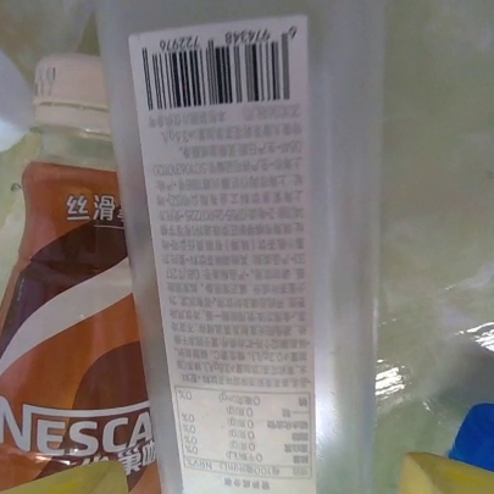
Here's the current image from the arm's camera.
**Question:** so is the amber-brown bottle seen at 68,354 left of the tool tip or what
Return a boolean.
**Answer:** true

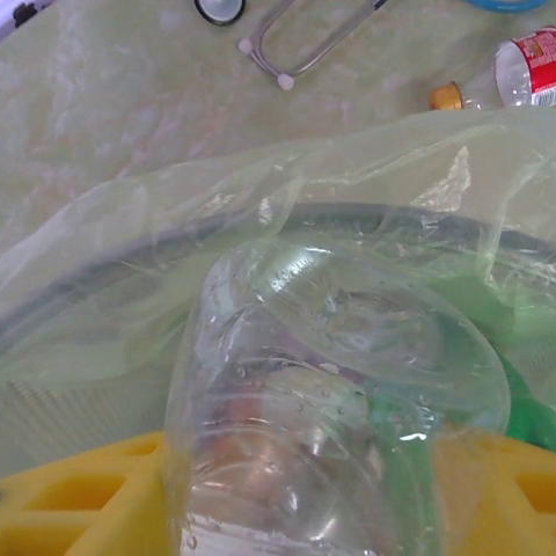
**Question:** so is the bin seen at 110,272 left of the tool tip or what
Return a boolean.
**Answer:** true

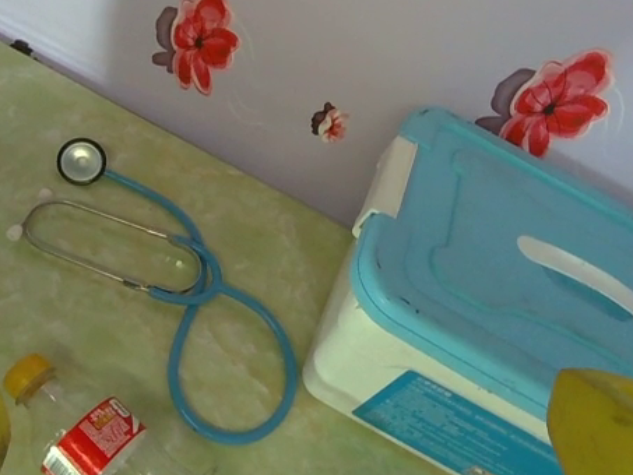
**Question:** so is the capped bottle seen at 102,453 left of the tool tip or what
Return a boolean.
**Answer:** true

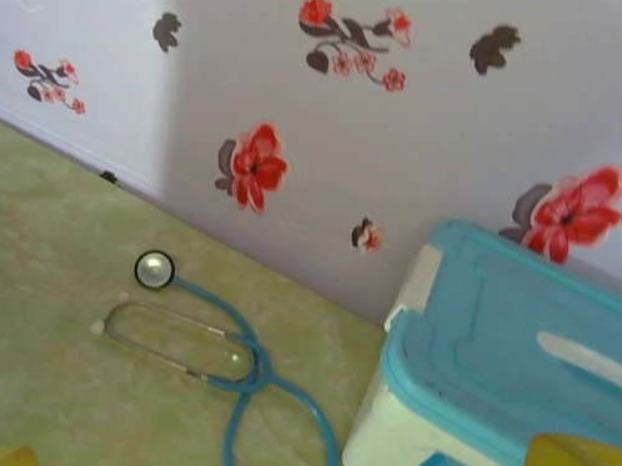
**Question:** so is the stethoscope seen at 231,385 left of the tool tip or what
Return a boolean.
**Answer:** true

